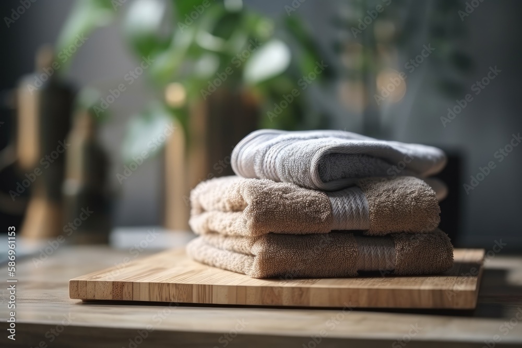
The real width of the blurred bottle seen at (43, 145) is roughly 3 inches.
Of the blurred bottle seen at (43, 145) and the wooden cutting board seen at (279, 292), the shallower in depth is the wooden cutting board.
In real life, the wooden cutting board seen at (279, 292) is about 14 inches long.
